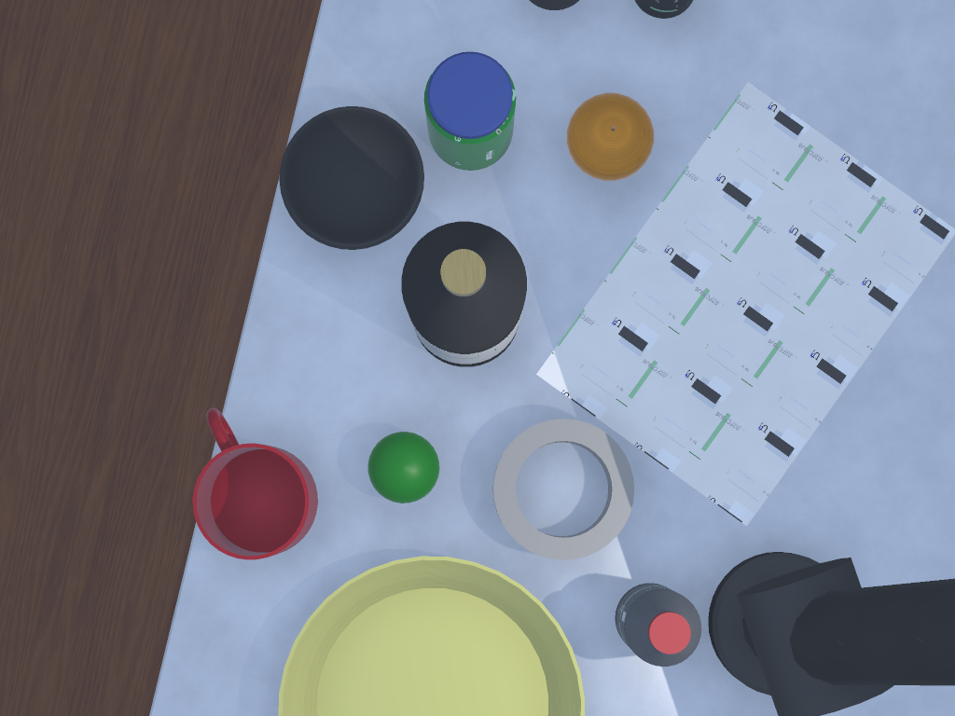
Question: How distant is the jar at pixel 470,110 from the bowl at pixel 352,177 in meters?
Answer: 0.18 m

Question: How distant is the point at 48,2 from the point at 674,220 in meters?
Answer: 1.18 m

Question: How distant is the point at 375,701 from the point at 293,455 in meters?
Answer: 0.21 m

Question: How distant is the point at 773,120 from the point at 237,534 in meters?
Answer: 0.55 m

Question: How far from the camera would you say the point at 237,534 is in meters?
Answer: 1.60 m

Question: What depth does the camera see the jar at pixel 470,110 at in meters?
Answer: 1.48 m

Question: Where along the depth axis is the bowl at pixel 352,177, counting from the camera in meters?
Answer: 1.62 m

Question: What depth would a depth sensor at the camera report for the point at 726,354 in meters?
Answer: 1.61 m

